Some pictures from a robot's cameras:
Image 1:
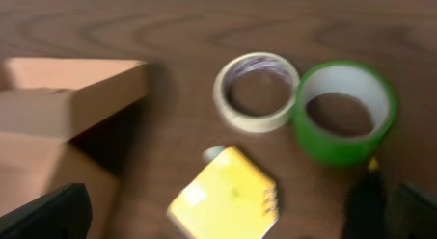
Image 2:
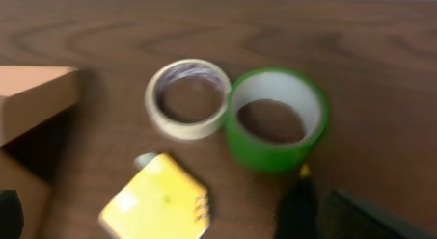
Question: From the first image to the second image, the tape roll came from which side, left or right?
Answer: right

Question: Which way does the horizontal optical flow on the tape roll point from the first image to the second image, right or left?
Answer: left

